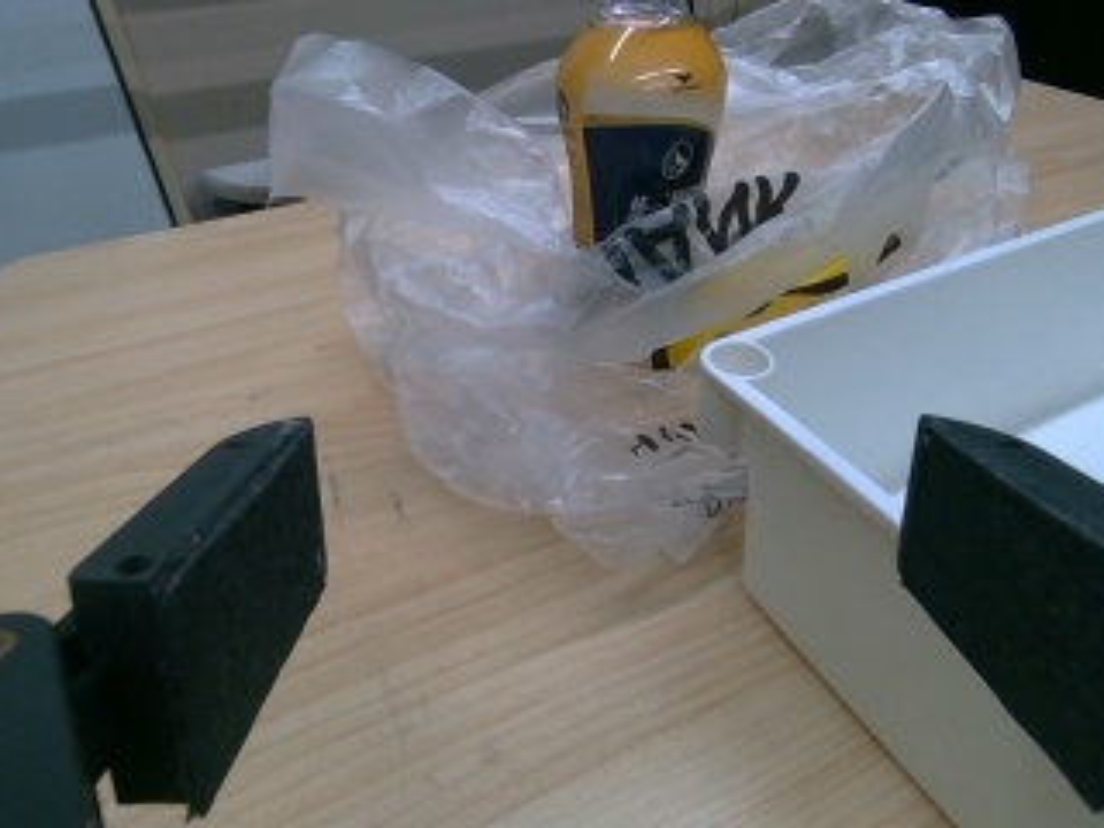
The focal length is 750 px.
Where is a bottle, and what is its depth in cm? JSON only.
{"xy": [639, 122], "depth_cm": 24.7}
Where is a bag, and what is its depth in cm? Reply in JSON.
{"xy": [495, 329], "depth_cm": 21.6}
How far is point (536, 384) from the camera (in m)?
0.235
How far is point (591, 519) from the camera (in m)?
0.213
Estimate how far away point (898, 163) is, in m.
0.233
